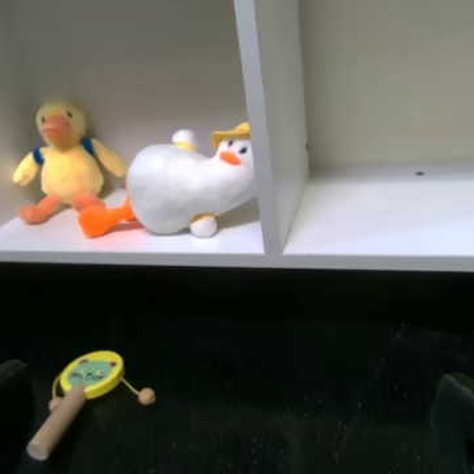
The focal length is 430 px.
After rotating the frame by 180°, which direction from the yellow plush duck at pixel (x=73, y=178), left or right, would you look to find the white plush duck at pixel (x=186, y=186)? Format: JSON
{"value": "left"}

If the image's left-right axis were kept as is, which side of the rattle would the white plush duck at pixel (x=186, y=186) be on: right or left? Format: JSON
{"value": "right"}

